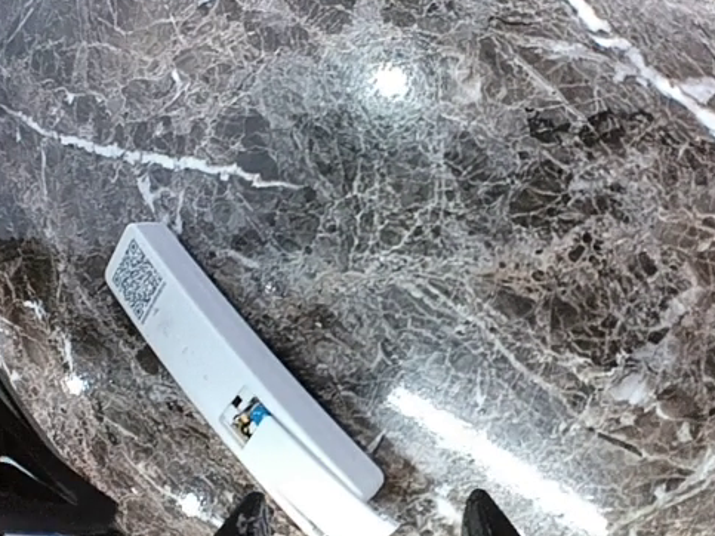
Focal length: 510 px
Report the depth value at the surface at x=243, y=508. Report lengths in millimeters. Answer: approximately 84 mm
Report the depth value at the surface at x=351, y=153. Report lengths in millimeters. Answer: approximately 177 mm
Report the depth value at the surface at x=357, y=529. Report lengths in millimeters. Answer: approximately 162 mm
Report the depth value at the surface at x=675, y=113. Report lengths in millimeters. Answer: approximately 128 mm
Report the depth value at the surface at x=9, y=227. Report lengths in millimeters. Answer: approximately 296 mm
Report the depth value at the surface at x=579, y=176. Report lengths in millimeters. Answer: approximately 144 mm
